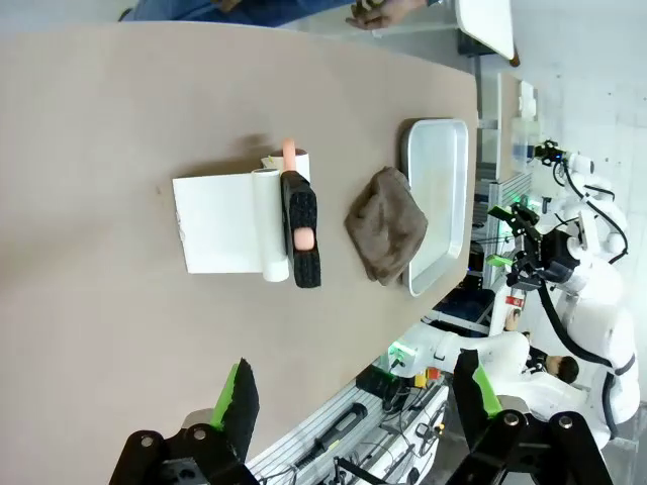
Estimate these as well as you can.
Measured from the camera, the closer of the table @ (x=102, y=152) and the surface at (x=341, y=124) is the table @ (x=102, y=152).
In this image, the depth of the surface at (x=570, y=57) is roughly 241.8 centimetres.
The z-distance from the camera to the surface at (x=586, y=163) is 145.7 centimetres.
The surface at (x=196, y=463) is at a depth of 8.7 centimetres.
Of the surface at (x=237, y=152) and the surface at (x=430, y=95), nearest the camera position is the surface at (x=237, y=152).
